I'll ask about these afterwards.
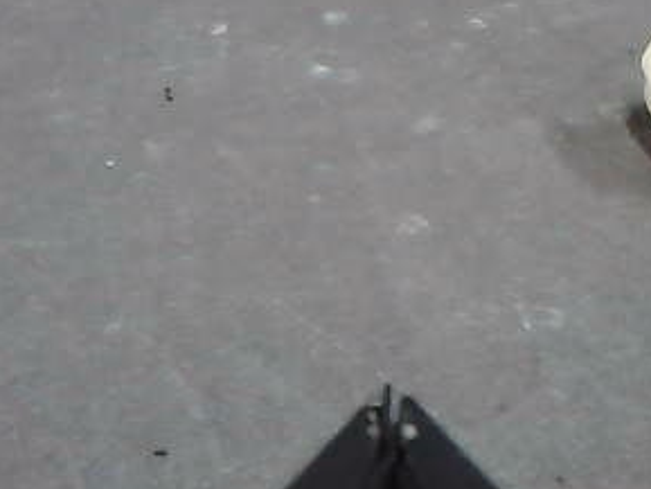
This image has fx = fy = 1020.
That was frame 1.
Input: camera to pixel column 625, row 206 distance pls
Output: 392 mm or so.
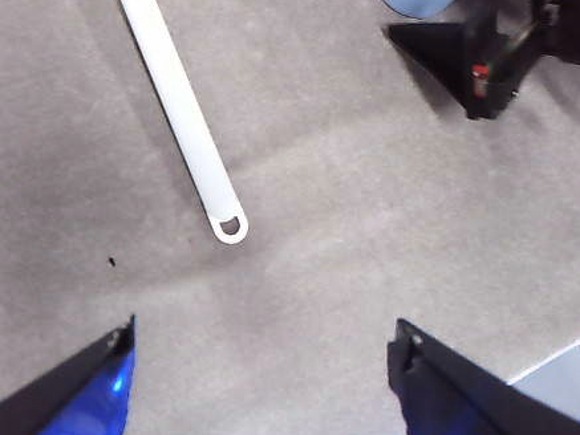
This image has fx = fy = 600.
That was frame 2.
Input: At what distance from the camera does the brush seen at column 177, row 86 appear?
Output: It's roughly 333 mm from the lens.
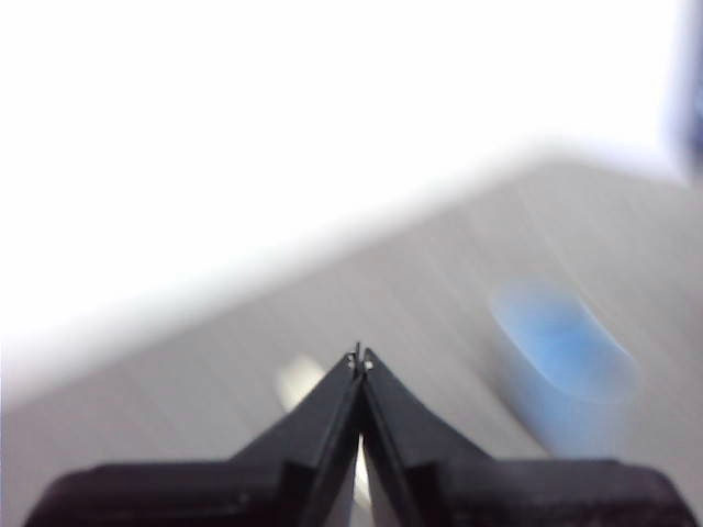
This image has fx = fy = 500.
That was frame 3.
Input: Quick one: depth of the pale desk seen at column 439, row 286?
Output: About 715 mm.
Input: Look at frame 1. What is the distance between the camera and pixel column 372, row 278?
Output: About 361 mm.
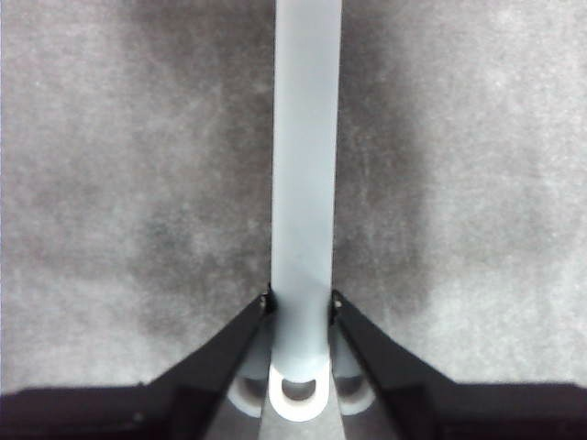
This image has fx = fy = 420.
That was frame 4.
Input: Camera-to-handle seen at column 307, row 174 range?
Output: Roughly 112 mm from the viewpoint.
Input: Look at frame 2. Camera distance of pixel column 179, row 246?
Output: Roughly 324 mm from the viewpoint.
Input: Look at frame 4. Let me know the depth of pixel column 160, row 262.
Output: Pixel column 160, row 262 sits about 133 mm away.
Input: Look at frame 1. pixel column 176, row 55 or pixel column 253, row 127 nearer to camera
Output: Pixel column 253, row 127 is in front.
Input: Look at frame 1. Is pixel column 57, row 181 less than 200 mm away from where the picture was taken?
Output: Nope
